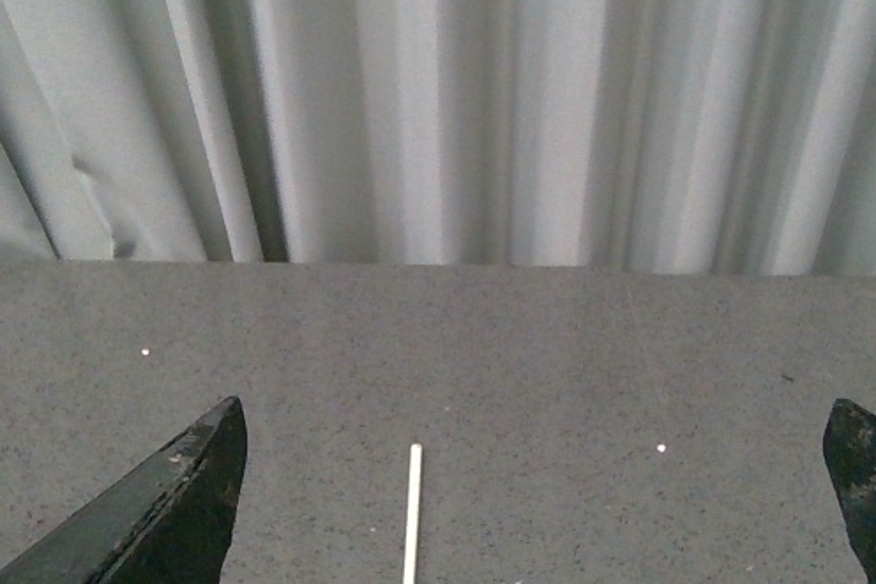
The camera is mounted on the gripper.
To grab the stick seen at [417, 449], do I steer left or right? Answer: left
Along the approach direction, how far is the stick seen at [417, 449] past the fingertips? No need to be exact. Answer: 28cm
